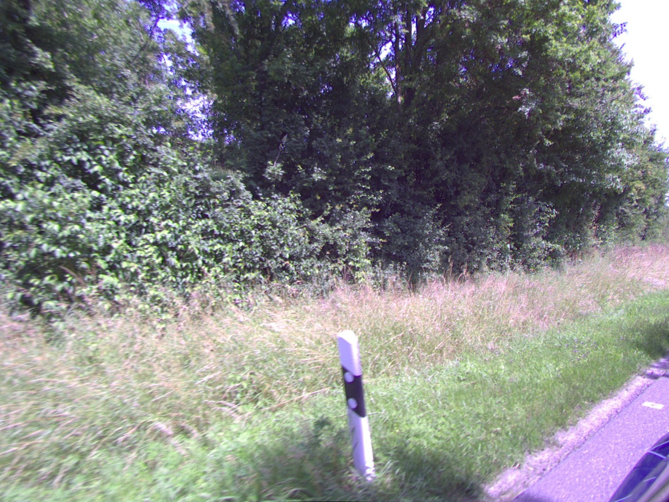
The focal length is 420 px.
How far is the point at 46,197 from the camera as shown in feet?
14.5

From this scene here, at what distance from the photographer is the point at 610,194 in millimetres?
19515

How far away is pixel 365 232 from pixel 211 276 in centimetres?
415

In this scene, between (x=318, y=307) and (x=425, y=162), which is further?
(x=425, y=162)

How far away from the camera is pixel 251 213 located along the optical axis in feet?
22.3

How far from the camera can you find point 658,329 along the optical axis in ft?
22.3

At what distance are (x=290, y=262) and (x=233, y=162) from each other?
6.32 feet

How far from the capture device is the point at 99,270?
5.16 m

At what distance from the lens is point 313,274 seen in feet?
24.7

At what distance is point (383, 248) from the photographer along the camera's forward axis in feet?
29.5

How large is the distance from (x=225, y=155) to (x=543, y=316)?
6898mm

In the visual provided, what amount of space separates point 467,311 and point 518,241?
6.97m

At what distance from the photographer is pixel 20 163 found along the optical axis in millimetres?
5133

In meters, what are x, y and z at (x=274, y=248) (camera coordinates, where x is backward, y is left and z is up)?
(-6.93, 1.01, 0.04)

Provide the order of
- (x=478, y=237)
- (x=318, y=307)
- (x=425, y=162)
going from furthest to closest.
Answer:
(x=478, y=237)
(x=425, y=162)
(x=318, y=307)

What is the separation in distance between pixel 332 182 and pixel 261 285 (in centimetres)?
234

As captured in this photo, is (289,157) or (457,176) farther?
(457,176)

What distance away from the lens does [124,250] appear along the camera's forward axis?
545 centimetres

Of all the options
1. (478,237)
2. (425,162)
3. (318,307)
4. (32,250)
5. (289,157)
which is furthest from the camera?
(478,237)

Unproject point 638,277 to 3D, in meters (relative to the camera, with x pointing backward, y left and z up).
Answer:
(-15.55, -11.22, -0.94)

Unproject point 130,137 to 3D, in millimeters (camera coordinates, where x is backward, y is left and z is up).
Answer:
(-5697, 2833, 1516)

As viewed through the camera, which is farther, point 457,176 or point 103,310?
point 457,176

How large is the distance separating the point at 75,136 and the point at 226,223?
2224 mm
